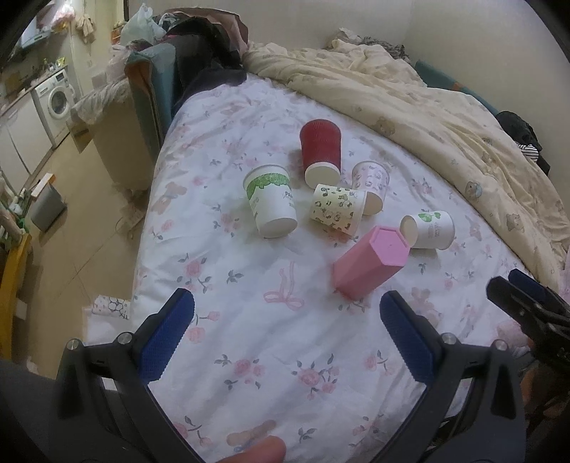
The camera depth at the pink hexagonal cup located at 368,267 is 22.0 cm.
The small pink-print cup located at 371,185 lies at roughly 31.8 cm from the camera.
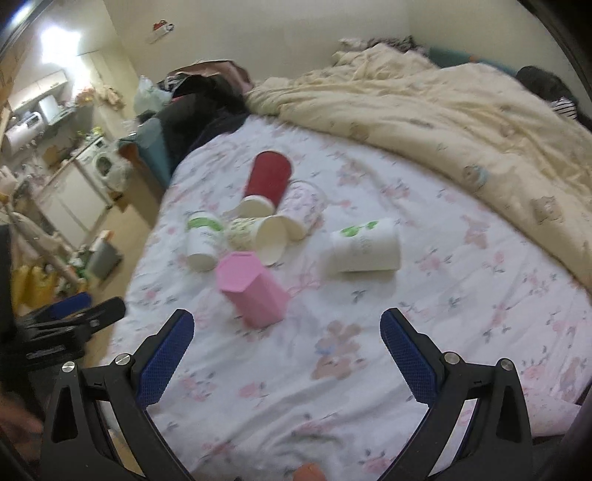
The camera depth at the red ribbed cup located at 266,181 is 40.0 cm.
The green leaf located at 363,246 lies at roughly 25.9 cm from the camera.
